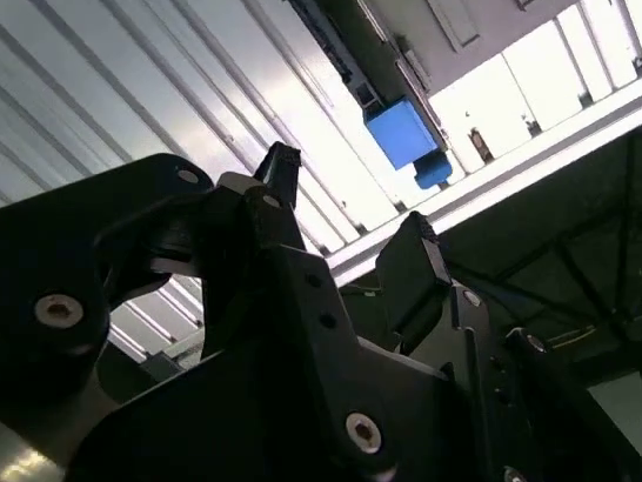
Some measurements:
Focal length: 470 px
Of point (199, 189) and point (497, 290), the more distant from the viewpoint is point (497, 290).
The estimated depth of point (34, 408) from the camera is 6.1 centimetres.
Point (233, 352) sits 7.9 centimetres from the camera.
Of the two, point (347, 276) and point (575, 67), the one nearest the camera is point (575, 67).
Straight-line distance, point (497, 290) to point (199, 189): 139.5 centimetres.
